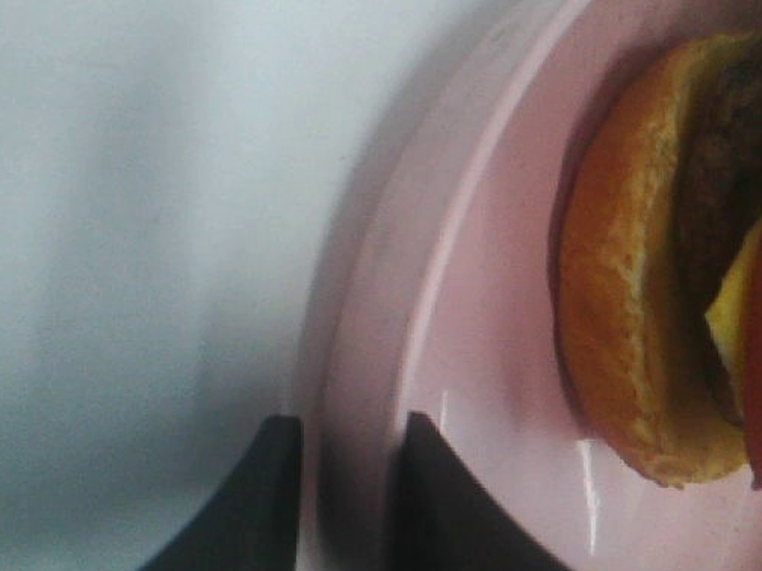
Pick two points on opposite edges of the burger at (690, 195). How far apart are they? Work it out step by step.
True size ≈ 9.6 cm
Endpoints: (690, 40), (690, 482)
Size in pixels = 482 − 40 = 442 px
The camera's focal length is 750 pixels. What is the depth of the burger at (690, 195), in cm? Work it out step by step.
Distance from the camera = focal length × true size ÷ size in pixels = 750 × 9.6 ÷ 442 = 16.3 cm
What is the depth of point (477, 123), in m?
0.11
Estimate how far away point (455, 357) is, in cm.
15.2
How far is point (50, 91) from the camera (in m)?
0.10
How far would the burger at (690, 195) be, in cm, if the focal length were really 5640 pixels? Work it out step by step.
Distance from the camera = focal length × true size ÷ size in pixels = 5640 × 9.6 ÷ 442 = 122.5 cm
